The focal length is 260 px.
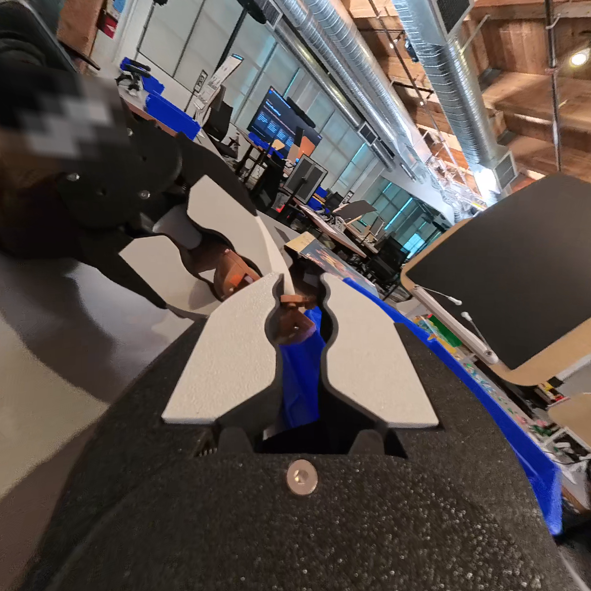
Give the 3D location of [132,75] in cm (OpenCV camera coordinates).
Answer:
(-96.6, -130.7, 158.3)

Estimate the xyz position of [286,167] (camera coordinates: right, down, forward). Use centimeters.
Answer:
(-12.7, -189.1, 391.5)

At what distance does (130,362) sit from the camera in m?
0.23

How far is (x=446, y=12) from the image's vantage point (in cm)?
213.0

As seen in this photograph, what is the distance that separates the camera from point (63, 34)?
1.96 metres

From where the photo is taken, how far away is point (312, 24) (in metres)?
4.35

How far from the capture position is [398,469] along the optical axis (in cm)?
5.1

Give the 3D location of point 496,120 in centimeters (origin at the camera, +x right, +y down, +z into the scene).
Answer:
(311.6, -271.1, 400.1)

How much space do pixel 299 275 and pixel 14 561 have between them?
1.890ft

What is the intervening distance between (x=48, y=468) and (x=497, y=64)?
202.52 inches

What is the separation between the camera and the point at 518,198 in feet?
1.96

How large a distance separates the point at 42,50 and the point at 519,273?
683mm

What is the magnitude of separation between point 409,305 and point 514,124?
3198 mm

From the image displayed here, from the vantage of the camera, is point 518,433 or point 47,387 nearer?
point 47,387

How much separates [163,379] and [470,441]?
0.08 metres

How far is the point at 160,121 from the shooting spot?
5.106ft

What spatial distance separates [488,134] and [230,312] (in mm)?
4580

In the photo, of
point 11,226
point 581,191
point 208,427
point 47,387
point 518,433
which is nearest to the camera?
point 208,427

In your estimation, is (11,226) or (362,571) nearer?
(362,571)

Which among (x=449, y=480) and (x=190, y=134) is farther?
(x=190, y=134)

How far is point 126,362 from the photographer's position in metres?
0.23

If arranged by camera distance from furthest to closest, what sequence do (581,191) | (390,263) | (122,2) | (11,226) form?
(390,263), (122,2), (581,191), (11,226)

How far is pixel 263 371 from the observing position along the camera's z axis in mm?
76
